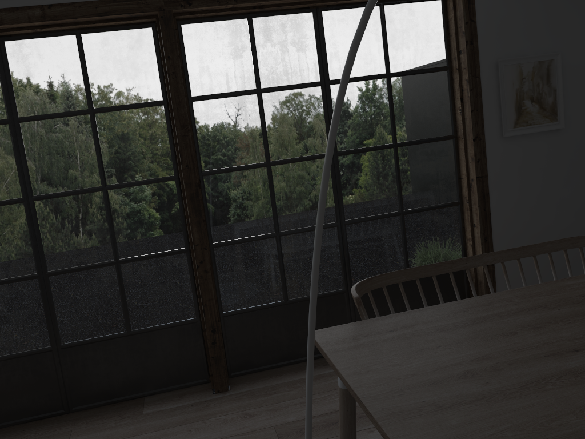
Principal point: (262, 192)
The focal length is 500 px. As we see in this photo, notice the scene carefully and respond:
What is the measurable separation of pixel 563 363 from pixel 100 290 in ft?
7.65

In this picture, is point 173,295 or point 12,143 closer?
point 12,143

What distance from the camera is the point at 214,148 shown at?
2950mm

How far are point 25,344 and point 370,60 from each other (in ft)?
8.54

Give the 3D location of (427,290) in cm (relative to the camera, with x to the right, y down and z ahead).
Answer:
(108, 64, 330)

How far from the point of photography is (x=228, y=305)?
306 cm

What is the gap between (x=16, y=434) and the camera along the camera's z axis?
2.80 metres

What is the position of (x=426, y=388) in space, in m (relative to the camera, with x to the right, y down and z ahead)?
(0.43, 0.52, 1.34)

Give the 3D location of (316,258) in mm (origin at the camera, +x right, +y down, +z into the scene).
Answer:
(143, 179, 1362)

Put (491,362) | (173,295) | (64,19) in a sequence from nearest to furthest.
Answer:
1. (491,362)
2. (64,19)
3. (173,295)

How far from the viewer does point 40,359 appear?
288cm

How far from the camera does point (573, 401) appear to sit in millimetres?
1199

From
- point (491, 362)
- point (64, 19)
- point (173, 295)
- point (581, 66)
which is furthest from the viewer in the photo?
point (581, 66)

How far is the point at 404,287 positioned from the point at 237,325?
1104 millimetres

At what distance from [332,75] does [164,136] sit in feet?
3.49

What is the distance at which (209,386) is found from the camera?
3.04 m

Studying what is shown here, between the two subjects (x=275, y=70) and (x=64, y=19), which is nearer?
(x=64, y=19)

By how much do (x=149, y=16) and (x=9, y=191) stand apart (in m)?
1.22

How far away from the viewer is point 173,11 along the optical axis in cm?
271

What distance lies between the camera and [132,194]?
2.89 metres

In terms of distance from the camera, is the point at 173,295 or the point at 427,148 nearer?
the point at 173,295

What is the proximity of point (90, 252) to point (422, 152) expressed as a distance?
2103mm

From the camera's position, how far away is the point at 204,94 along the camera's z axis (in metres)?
2.91
